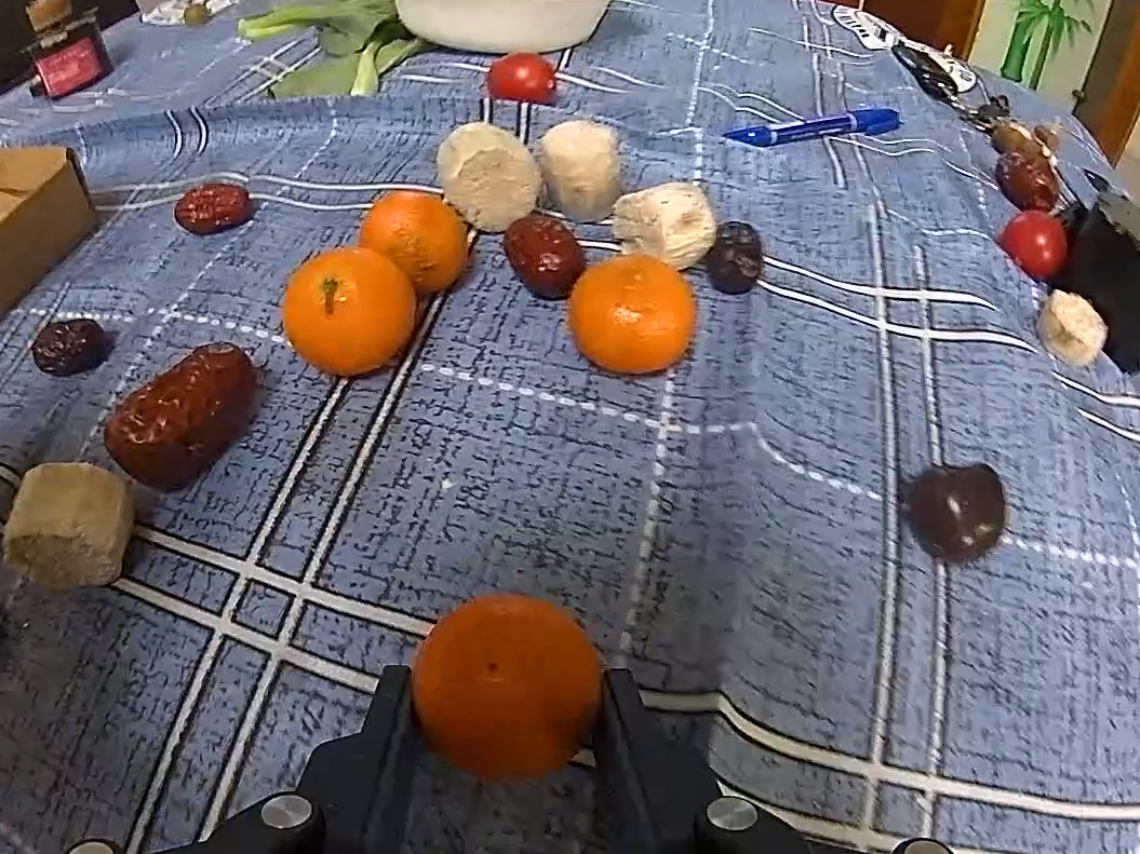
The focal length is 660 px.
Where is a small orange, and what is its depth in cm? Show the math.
Location: (505, 682)
Opposite edges: (412, 687), (600, 687)
Size in pixels = 600 - 412 = 188 px
Actual size: about 3.1 cm
Distance = focal length * actual size / size in pixels = 660 * 3.1 / 188 = 10.9 cm
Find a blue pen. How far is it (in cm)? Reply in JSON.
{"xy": [815, 129], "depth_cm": 24.9}
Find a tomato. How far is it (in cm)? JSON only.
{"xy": [519, 80], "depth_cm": 24.6}
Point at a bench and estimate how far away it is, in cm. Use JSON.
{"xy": [996, 634], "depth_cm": 12.9}
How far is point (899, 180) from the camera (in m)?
0.23
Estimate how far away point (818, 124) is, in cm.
24.9
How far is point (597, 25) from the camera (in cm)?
32.0
